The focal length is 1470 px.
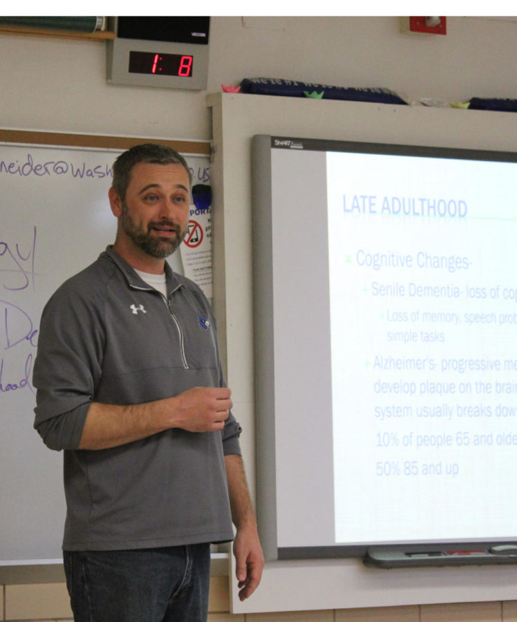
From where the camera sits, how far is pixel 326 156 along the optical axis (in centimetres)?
510

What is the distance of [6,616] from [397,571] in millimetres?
1328

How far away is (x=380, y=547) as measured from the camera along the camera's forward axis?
491cm

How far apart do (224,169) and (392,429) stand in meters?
1.06

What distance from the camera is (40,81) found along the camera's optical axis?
482 centimetres

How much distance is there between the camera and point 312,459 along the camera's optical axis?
4891 mm

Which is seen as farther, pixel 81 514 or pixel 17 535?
pixel 17 535

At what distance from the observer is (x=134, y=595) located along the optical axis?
88.4 inches

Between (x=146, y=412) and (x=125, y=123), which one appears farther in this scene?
(x=125, y=123)

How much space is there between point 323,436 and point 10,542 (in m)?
1.11

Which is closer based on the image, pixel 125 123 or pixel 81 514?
pixel 81 514

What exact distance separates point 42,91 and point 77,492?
2.72 metres

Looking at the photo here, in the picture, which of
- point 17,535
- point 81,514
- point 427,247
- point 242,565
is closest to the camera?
point 81,514

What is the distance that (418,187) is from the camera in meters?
5.30

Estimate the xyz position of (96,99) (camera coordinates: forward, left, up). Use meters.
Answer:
(4.91, 0.54, 0.70)

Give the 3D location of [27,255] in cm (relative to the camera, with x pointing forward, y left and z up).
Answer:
(469, 74, 18)

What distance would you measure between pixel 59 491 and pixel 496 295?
1.79m

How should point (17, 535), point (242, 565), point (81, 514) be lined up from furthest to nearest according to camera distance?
1. point (17, 535)
2. point (242, 565)
3. point (81, 514)

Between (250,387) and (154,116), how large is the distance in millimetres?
982

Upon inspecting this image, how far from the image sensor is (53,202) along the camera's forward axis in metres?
4.75

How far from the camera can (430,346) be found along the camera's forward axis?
17.1ft

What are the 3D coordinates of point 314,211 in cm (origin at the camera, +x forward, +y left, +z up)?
(504, -19, 34)

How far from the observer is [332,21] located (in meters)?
5.46
